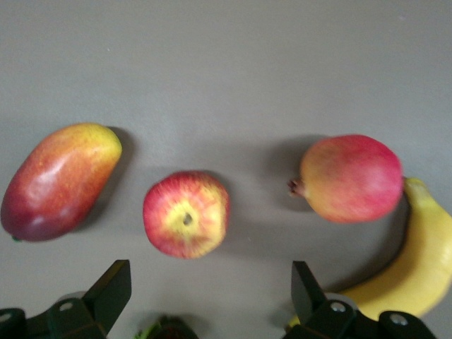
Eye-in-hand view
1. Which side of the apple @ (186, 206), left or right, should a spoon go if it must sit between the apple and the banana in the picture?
Right
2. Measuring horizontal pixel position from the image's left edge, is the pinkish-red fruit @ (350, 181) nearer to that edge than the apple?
No
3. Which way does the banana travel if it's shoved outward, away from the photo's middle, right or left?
Right
